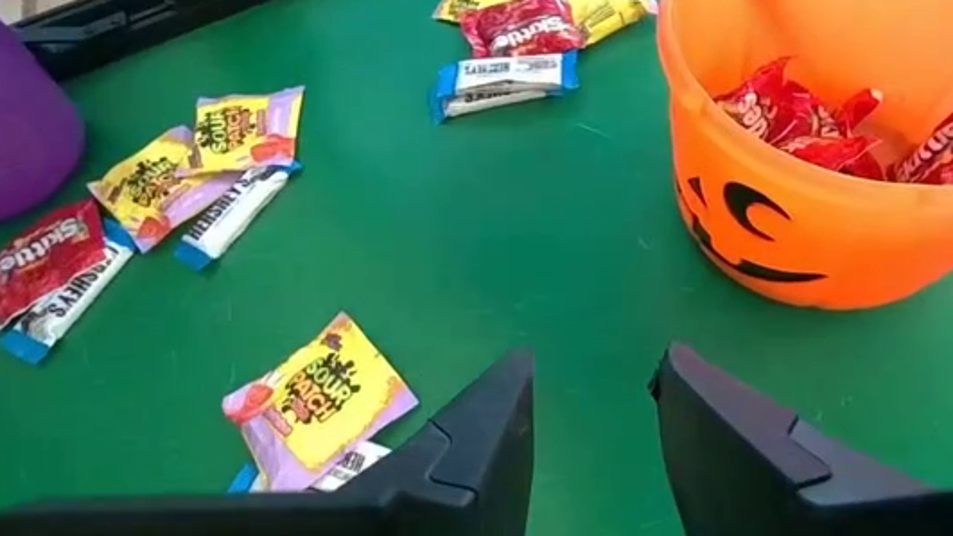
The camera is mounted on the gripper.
Robot, how far up or down in your own frame do you need to shift to line up with the yellow packet at x=611, y=0?
The up/down offset of the yellow packet at x=611, y=0 from the tool axis, in the end effector's frame, is 3.6 inches up.

Find the gripper displacement, left-right and up-down in the camera view, that aligns it with the red candy packet at x=523, y=27.
In the wrist camera view, aligning the jaws with the red candy packet at x=523, y=27 takes a move of 1.1 inches left and 2.9 inches up.

side-to-side offset of the yellow packet at x=611, y=0 from fingertips
Measured sideways from the fingers, the position of the yellow packet at x=611, y=0 is 1.4 inches right.

Need depth of the red candy packet at x=523, y=27 from the camera.
The photo places the red candy packet at x=523, y=27 at a depth of 16.5 inches.

